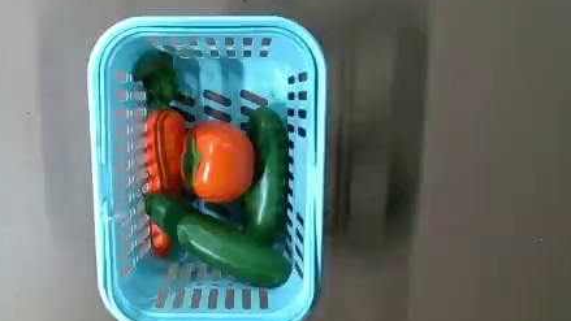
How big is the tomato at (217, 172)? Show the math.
Actual size: about 8.1 cm
Edges: (217, 121), (217, 202)
Size in pixels = 202 - 121 = 81 px
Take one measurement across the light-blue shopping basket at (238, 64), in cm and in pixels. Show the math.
Actual size: about 19.6 cm
Edges: (92, 175), (324, 175)
Size in pixels = 324 - 92 = 232 px
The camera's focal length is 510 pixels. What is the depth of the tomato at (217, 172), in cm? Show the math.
Distance from the camera = focal length * actual size / size in pixels = 510 * 8.1 / 81 = 51.0 cm
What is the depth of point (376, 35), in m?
0.55
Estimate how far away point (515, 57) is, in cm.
55.6
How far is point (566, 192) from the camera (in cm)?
58.5
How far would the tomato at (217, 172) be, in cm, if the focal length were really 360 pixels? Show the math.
Distance from the camera = focal length * actual size / size in pixels = 360 * 8.1 / 81 = 36.0 cm
